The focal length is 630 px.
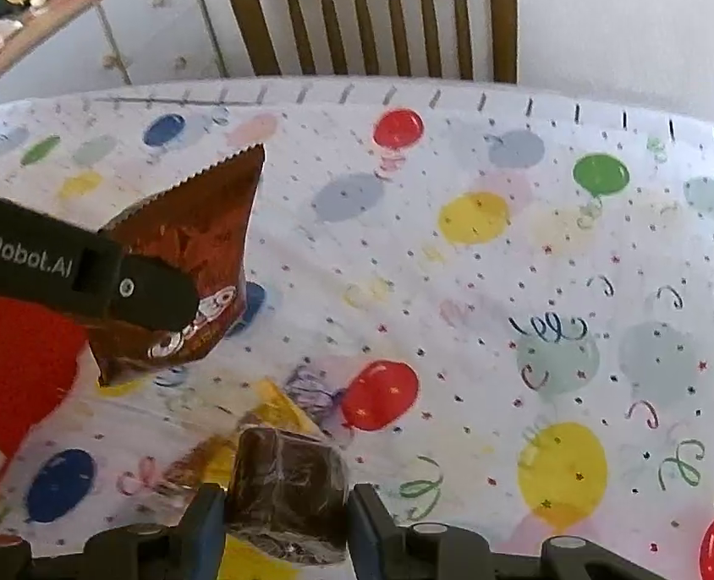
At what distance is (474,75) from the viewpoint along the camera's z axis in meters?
1.004

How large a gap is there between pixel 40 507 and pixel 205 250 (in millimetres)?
172

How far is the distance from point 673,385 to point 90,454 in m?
0.291

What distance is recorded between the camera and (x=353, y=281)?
13.98 inches

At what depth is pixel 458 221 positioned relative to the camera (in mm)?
379

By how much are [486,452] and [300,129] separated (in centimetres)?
30.3

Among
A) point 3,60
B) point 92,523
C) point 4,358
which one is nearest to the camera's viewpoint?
point 92,523

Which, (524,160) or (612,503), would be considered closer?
(612,503)

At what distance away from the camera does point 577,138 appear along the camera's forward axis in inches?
16.75

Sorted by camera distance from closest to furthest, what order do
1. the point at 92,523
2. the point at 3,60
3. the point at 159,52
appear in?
the point at 92,523
the point at 3,60
the point at 159,52

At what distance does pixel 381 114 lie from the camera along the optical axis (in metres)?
0.479

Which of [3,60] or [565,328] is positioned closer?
[565,328]

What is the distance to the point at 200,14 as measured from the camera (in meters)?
1.151

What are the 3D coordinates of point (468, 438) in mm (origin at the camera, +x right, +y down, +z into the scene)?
(50, 65, 274)

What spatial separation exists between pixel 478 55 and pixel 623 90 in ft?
0.965

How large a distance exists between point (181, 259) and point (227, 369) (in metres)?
0.131

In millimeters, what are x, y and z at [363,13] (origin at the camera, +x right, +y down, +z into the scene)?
(19, -447, 956)

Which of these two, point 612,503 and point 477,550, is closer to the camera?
point 477,550

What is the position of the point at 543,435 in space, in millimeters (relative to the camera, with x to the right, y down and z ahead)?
(84, 63, 270)

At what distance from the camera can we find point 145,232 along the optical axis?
0.648 ft

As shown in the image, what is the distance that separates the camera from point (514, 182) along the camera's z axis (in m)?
0.400

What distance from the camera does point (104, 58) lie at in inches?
35.90

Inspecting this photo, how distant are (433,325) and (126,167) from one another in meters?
0.301
